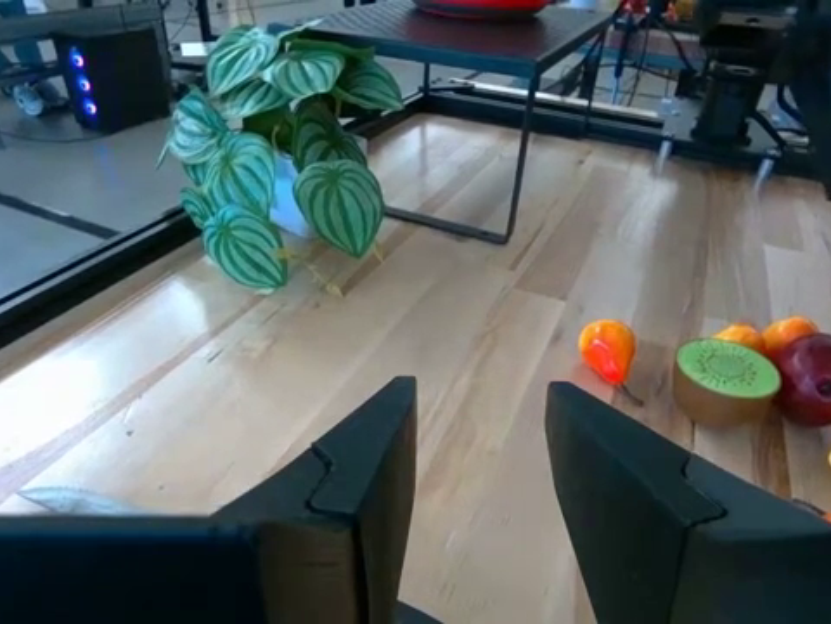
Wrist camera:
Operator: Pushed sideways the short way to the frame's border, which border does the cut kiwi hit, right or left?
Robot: Right.
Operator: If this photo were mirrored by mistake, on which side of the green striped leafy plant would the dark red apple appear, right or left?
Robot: Left.
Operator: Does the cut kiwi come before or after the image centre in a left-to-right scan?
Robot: After.
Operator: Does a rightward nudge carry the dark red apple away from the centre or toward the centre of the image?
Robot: Away from the centre.
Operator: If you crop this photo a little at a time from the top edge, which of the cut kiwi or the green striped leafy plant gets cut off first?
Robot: The green striped leafy plant.
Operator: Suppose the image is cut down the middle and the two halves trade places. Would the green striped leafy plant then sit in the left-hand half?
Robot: No.
